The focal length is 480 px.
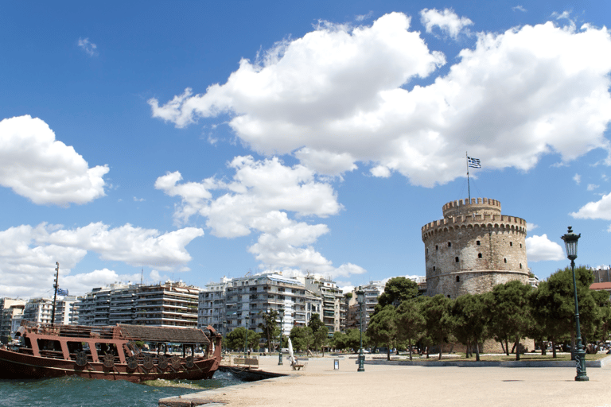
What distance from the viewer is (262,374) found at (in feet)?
105

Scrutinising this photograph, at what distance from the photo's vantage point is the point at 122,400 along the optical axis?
2378 cm

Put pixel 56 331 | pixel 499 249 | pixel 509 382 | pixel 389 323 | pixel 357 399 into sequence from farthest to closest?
pixel 499 249
pixel 389 323
pixel 56 331
pixel 509 382
pixel 357 399

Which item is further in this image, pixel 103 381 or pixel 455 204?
pixel 455 204

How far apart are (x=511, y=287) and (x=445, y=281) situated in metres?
24.3

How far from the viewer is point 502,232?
5838 cm

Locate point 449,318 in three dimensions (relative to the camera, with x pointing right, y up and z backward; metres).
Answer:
(11.73, -9.39, -39.09)

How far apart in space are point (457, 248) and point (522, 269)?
823 cm

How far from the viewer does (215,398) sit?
41.2 ft

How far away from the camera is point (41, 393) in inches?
984

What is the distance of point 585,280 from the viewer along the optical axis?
31.4 meters

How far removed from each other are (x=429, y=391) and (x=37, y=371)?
86.3 feet

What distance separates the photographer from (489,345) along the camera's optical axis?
55656mm

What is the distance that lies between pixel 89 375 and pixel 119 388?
3.92 metres

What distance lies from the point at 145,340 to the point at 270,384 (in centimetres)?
1783

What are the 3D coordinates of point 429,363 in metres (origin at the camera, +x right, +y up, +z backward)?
(8.95, -11.60, -34.62)

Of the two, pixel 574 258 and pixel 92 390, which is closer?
pixel 574 258

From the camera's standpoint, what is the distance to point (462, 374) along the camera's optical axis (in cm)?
2259

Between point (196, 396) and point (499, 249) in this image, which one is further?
point (499, 249)

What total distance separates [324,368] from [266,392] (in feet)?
64.1

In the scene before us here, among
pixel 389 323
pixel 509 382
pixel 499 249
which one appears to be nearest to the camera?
pixel 509 382

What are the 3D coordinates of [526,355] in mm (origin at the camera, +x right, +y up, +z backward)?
(20397, -14076, -44219)

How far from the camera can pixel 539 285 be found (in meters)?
32.7
